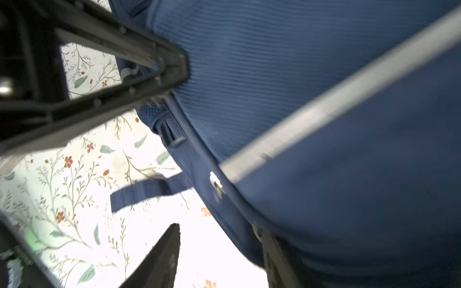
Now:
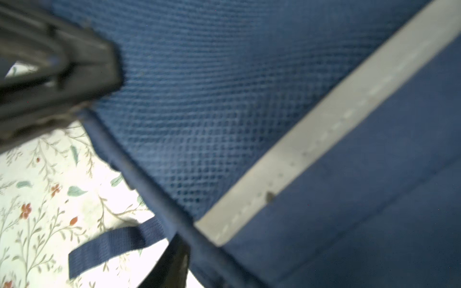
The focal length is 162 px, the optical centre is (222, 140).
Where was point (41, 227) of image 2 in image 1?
[81, 175]
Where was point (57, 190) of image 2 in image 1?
[92, 147]
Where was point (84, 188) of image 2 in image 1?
[113, 147]
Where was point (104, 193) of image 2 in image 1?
[129, 152]
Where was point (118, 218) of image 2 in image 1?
[141, 173]
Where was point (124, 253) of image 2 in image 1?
[149, 199]
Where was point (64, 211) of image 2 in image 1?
[98, 164]
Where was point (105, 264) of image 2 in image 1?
[132, 206]
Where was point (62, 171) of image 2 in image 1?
[95, 132]
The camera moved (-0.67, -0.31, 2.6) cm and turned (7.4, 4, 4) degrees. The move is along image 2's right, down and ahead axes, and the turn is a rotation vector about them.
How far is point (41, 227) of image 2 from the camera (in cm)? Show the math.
In image 1: (81, 175)
Lens distortion: small
With the camera's turn undone = (81, 175) rotated by (-7.4, -4, -4) degrees = (57, 212)
Parallax in x = 57 - 41 = 16 px
Pixels from centre = 57 - 222 = -165 px
Depth = (focal length · move right - pixels from centre · move ahead) / parallax = (162 · (-0.67) - (-165) · 2.6) / 16 = (-108.54 - (-429)) / 16 = 320.46 / 16 = 20.0 cm
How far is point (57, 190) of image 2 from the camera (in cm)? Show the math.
In image 1: (92, 147)
Lens distortion: small
With the camera's turn undone = (92, 147) rotated by (-7.4, -4, -4) degrees = (71, 180)
Parallax in x = 71 - 57 = 14 px
Pixels from centre = 71 - 222 = -151 px
Depth = (focal length · move right - pixels from centre · move ahead) / parallax = (162 · (-0.67) - (-151) · 2.6) / 14 = (-108.54 - (-392.6)) / 14 = 284.06 / 14 = 20.3 cm
